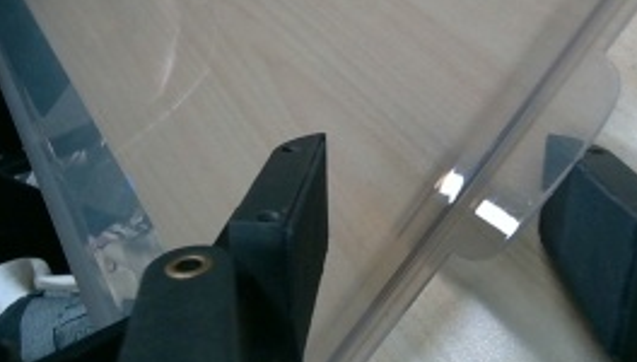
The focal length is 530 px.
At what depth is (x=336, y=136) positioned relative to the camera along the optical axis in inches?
5.57

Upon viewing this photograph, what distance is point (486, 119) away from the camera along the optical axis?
0.380ft

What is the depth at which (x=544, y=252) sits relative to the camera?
0.342 feet

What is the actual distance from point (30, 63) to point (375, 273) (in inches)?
8.36

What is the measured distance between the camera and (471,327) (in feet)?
0.37

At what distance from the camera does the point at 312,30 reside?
0.505ft

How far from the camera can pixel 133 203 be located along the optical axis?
19.1 centimetres

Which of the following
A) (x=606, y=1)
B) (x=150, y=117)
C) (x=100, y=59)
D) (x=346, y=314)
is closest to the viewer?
(x=606, y=1)

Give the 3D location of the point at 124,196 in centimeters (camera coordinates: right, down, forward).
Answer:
(-6.7, 0.5, 19.6)

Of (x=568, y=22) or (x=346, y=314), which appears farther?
(x=346, y=314)

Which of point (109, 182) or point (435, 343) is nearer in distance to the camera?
point (435, 343)

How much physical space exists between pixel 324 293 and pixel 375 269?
0.02 meters

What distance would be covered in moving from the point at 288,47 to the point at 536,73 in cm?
7.7

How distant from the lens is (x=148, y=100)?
19.7 cm

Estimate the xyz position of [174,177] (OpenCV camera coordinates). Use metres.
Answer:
(-0.046, -0.002, 0.180)

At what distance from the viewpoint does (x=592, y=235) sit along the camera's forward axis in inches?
2.91

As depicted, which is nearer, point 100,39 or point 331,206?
point 331,206

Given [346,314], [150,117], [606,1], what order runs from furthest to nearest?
[150,117]
[346,314]
[606,1]

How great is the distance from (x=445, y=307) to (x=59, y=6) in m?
0.23

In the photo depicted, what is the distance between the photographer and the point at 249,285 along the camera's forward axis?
3.01 inches

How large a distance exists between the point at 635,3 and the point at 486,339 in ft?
0.25

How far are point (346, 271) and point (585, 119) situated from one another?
6.7 cm

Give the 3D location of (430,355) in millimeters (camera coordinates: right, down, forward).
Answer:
(25, 39, 116)
